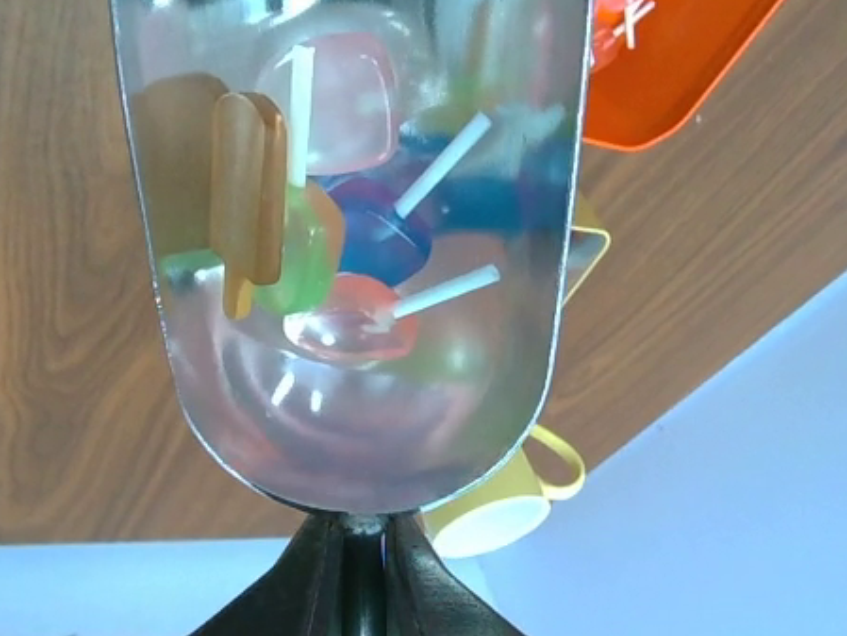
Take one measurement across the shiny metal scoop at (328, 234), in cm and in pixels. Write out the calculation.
True size ≈ 5.7 cm
Edges: (148, 234), (568, 234)
Apparent size = 568 - 148 = 420 px
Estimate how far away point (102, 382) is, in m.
0.409
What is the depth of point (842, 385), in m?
0.571
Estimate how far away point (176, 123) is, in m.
0.090
